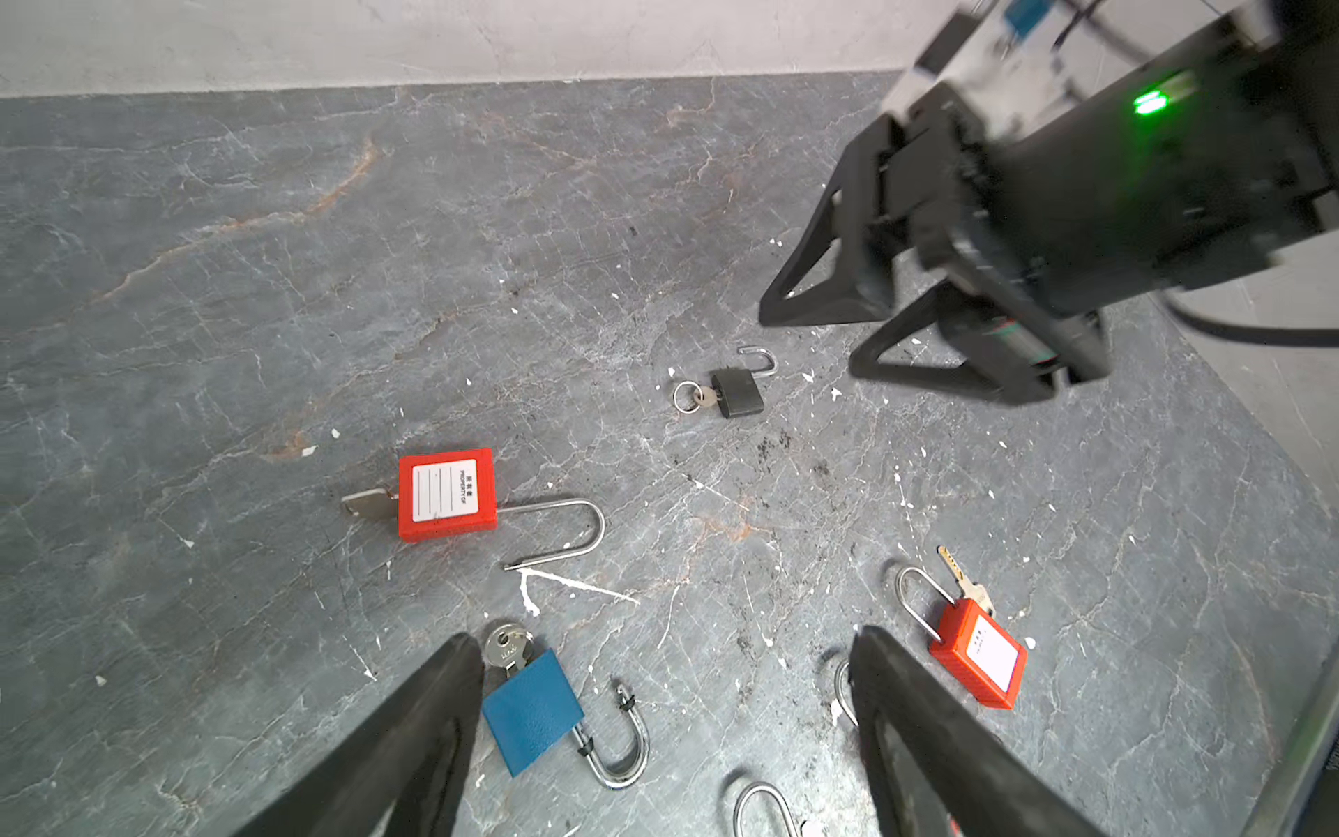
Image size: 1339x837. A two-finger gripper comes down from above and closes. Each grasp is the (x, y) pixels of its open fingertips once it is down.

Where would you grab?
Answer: [[711, 365], [736, 436]]

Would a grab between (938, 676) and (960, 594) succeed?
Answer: Yes

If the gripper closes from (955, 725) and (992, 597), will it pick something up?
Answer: Yes

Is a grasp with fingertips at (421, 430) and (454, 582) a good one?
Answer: Yes

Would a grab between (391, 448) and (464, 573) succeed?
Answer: Yes

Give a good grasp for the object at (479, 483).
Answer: [[442, 559], [450, 444]]

